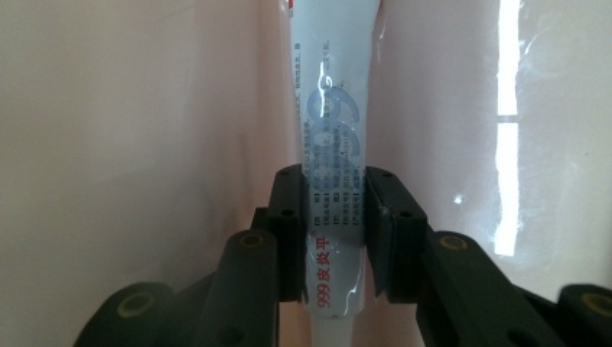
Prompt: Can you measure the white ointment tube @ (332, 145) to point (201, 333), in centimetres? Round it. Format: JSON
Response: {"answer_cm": 6}

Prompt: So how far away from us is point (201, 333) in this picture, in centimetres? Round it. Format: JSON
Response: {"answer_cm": 5}

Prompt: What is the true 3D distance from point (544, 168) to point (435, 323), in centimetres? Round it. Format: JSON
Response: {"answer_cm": 8}

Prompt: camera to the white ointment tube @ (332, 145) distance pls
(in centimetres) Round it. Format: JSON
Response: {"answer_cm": 9}

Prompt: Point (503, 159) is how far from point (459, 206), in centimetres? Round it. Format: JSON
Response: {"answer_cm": 2}

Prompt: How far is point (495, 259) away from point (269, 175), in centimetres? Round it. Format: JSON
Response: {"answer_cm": 10}

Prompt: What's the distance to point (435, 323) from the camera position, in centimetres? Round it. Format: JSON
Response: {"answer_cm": 7}

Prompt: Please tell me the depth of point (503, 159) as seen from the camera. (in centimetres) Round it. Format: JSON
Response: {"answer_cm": 11}

